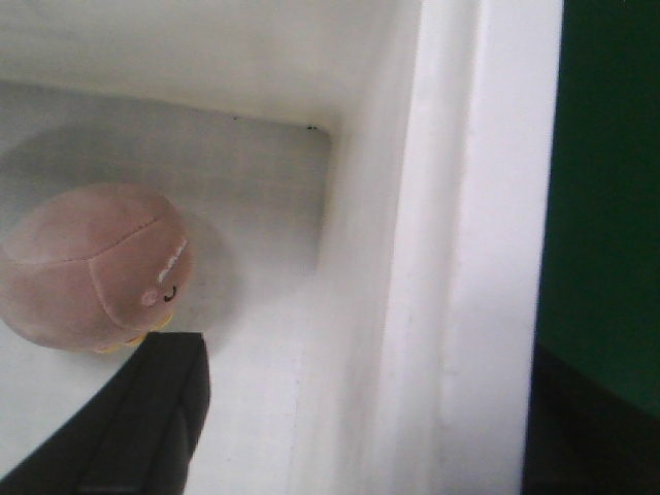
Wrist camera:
Along the camera's viewing axis, the point at (103, 393) is 0.089 m out.
Along the camera's viewing axis, the point at (532, 284) is 0.091 m out.
Along the camera's viewing axis, the point at (266, 41) is 0.194 m out.
Along the camera's viewing axis, the point at (465, 467) is 0.085 m out.
